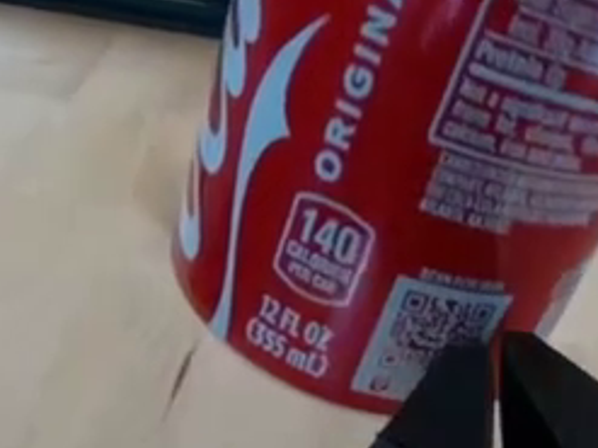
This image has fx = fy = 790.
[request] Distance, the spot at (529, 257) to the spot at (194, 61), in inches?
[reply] 17.3 in
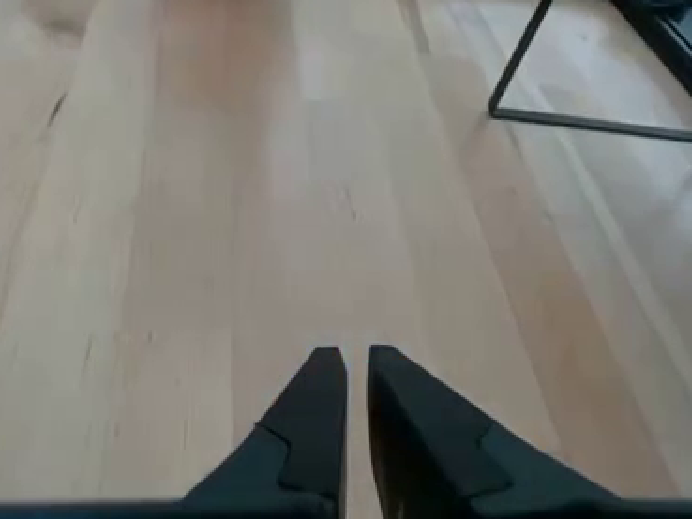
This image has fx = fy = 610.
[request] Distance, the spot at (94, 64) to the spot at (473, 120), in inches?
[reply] 9.9 in
